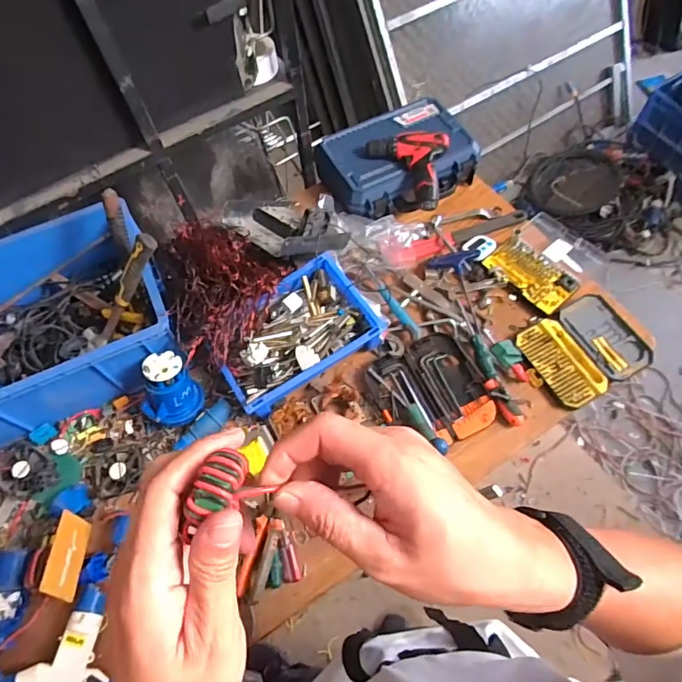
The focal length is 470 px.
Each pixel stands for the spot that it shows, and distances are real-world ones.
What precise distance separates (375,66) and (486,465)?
153.8cm

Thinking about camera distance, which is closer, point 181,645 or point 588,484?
point 181,645

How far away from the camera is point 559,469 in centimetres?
157.3

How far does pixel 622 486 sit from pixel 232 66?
1738 mm

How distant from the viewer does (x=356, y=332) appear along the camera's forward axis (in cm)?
93.8

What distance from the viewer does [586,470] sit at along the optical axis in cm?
158.4

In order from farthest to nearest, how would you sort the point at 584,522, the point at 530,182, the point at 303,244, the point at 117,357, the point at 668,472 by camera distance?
1. the point at 530,182
2. the point at 668,472
3. the point at 584,522
4. the point at 303,244
5. the point at 117,357

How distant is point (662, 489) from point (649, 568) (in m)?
1.635

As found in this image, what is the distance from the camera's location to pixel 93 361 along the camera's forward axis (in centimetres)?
81.9

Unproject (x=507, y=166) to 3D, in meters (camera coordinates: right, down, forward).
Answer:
(0.772, -0.810, 2.166)

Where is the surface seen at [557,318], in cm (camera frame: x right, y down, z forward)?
(46.8, -4.8, 100.9)

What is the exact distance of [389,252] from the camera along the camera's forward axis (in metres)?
1.074

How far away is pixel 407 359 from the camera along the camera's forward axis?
0.956 m

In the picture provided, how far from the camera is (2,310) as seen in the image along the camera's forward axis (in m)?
1.006

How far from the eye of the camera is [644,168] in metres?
2.076

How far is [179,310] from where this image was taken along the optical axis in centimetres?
83.8

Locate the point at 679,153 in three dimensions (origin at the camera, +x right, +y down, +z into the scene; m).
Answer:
(1.551, -0.858, 2.138)

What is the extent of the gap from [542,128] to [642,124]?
1.641ft

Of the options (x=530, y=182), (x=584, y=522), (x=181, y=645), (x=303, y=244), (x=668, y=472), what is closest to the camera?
(x=181, y=645)

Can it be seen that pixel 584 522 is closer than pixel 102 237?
No

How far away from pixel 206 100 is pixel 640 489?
1.778 meters

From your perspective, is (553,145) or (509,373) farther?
(553,145)

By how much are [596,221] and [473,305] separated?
1.422 metres
